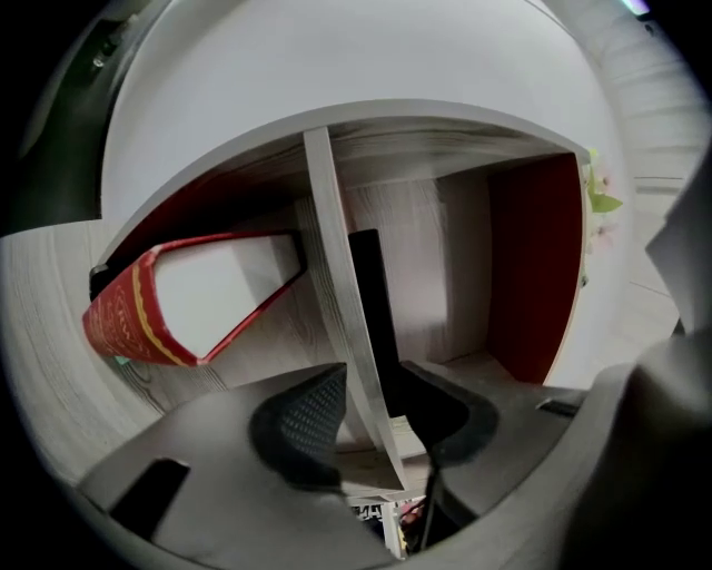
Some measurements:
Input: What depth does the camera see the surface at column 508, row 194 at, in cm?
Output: 15.6 centimeters
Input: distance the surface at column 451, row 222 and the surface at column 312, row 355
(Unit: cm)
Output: 28.5 centimeters
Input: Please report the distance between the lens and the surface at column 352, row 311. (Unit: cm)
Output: 9.4 centimeters
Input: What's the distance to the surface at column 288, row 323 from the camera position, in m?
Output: 0.235 meters
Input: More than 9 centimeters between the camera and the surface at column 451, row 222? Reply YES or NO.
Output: YES
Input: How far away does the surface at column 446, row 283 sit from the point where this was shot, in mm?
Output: 222 millimeters
